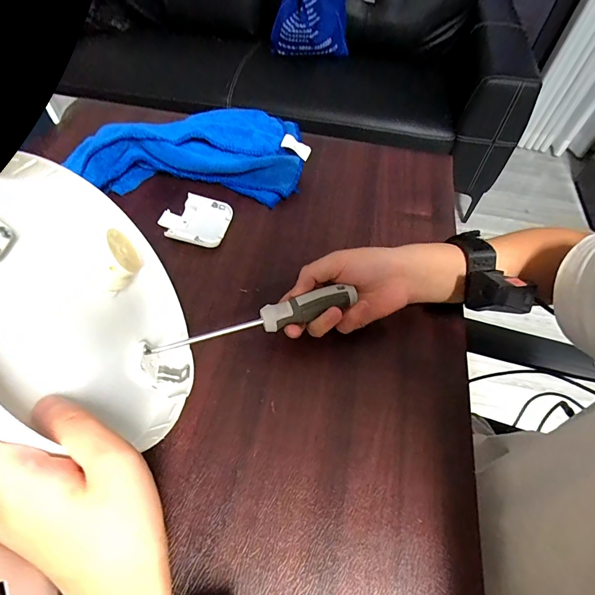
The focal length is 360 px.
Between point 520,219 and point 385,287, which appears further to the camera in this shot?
point 520,219

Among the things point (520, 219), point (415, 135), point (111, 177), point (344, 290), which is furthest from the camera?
point (520, 219)

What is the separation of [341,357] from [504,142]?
1267 mm

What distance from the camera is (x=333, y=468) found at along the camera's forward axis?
0.948 feet

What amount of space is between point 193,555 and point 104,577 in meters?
0.106

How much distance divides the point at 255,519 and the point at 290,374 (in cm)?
11.6

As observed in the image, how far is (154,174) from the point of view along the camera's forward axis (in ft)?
1.562

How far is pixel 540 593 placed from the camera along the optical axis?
0.248m

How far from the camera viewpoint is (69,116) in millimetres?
555

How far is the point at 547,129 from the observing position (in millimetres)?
1958

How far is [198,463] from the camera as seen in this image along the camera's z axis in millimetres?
287

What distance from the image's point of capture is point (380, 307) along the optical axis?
32.6 centimetres

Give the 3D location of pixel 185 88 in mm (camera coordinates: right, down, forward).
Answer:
(-552, -1030, 1765)

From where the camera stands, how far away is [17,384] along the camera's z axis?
0.626 ft

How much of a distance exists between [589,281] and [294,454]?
0.275 m

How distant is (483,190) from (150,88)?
1.586 meters

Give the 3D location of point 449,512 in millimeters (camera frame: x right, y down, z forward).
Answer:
(116, 164, 275)

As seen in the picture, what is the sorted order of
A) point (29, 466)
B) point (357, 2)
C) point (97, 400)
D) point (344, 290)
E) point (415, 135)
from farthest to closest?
point (357, 2)
point (415, 135)
point (344, 290)
point (97, 400)
point (29, 466)

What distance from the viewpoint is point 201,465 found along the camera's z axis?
286mm

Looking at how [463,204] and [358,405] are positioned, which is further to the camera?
[463,204]

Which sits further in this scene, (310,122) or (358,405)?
(310,122)

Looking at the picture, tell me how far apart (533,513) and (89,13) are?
6.832 ft

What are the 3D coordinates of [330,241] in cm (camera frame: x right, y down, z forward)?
(4.0, -6.8, 43.5)
